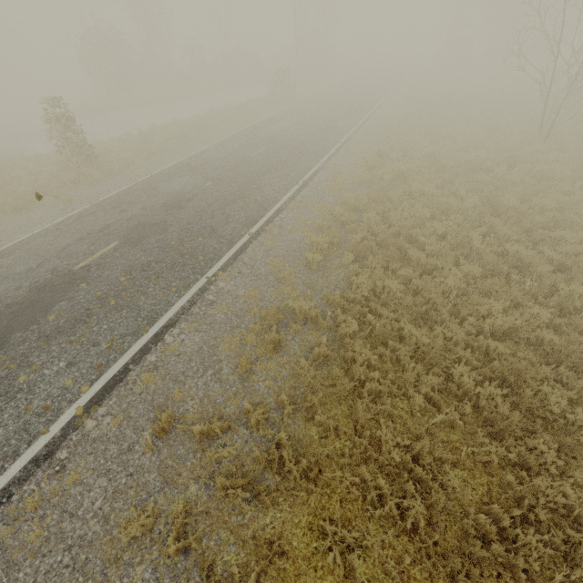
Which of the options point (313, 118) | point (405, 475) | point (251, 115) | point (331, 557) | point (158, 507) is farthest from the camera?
point (251, 115)

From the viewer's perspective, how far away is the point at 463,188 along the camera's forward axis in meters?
11.4

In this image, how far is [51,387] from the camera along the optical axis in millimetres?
5531

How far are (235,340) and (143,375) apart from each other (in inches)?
76.3

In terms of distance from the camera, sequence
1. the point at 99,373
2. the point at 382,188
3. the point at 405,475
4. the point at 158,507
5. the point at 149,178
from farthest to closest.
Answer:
the point at 149,178 → the point at 382,188 → the point at 99,373 → the point at 405,475 → the point at 158,507

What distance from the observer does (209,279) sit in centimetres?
791

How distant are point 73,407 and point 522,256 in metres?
10.8

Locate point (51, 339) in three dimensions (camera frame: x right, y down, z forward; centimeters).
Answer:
(-524, 104, 637)

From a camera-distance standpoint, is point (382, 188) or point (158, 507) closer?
point (158, 507)

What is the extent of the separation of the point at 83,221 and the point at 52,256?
7.40ft

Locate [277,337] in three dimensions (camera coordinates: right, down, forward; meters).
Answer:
(-0.30, 0.97, 6.14)

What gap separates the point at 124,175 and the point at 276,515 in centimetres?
1596

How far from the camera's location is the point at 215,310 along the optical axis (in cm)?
714

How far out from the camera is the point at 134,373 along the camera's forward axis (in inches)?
232

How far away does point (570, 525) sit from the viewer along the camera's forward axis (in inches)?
159

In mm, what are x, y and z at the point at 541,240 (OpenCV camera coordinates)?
(7828, -1583, 9125)

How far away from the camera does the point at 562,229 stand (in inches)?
356

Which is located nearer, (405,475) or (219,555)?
(219,555)

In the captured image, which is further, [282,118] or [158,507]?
[282,118]
